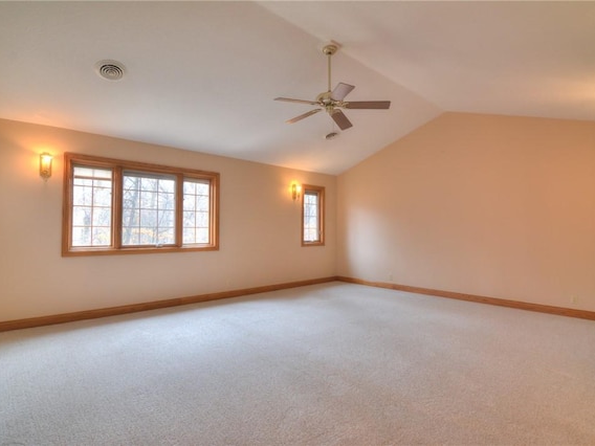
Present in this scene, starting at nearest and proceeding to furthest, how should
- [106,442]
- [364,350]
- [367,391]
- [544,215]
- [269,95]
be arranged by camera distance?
[106,442]
[367,391]
[364,350]
[269,95]
[544,215]

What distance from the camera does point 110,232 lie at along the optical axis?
4.32 meters

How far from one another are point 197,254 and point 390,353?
3501 mm

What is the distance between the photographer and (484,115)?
517cm

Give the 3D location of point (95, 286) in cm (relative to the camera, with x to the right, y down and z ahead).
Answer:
(-285, 89, 412)

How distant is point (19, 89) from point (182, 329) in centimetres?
325

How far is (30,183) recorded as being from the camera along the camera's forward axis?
12.2 ft

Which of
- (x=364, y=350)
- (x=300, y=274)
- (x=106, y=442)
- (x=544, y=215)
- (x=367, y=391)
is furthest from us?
(x=300, y=274)

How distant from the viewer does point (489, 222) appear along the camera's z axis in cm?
519

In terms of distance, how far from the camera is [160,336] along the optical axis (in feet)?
11.2

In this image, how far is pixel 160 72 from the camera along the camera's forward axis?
322 cm

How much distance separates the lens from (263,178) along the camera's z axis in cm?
607

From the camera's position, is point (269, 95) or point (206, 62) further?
point (269, 95)

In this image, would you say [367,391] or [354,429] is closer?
[354,429]

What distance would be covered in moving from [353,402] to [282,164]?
16.2ft

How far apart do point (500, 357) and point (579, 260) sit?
2689 millimetres

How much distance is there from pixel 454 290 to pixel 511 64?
3861mm

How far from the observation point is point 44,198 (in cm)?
379

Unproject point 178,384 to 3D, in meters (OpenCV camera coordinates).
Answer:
(-0.96, 1.31, 2.37)

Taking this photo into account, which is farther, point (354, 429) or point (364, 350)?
point (364, 350)

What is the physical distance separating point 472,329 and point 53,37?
547 centimetres

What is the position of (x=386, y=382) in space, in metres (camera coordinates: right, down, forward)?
(0.72, 1.31, 2.44)

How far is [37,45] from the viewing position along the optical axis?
2.67 metres
